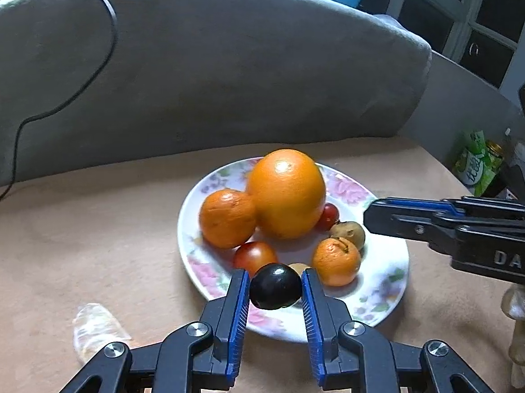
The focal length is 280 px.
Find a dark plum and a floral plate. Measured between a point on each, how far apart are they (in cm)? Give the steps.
Dark plum: at (275, 286), depth ≈ 11.4 cm
Floral plate: at (389, 266), depth ≈ 20.1 cm
Offset across the image ≈ 9.0 cm
Depth offset = 20.1 - 11.4 = 8.7 cm
Total distance = √(offset across the image² + depth offset²) = √(9.0² + 8.7²) = 12.5 cm
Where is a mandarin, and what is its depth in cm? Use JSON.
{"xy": [335, 261], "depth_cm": 18.8}
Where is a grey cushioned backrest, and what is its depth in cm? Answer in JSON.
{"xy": [191, 78], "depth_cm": 23.6}
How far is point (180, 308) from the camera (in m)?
0.17
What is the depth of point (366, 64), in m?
0.31
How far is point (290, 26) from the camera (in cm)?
23.9
